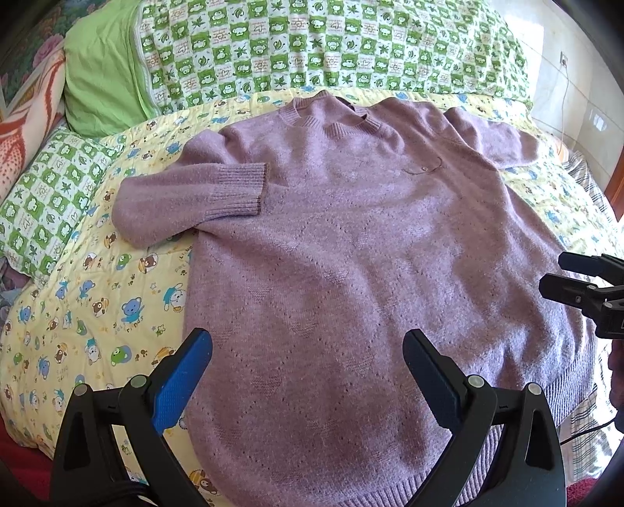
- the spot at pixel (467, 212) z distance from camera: 26.6 cm
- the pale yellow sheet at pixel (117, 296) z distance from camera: 23.3 cm
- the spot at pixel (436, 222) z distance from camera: 26.4 cm
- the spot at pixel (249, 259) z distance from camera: 24.7 cm
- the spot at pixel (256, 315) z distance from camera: 21.2 cm
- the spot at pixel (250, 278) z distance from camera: 23.6 cm
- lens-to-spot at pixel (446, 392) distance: 6.6 cm
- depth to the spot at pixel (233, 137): 34.6 cm
